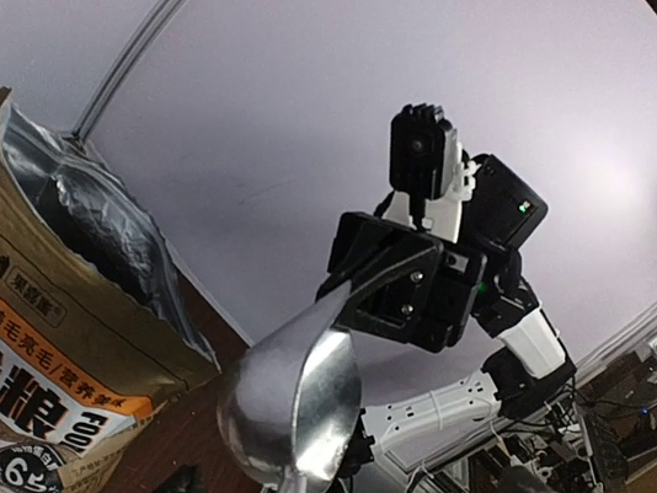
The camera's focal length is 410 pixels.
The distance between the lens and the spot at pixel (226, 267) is 770 millimeters.
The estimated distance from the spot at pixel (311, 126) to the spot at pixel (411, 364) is 461 millimeters.
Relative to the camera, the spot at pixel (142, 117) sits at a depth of 745 millimeters.
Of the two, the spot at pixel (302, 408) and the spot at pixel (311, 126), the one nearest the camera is the spot at pixel (302, 408).
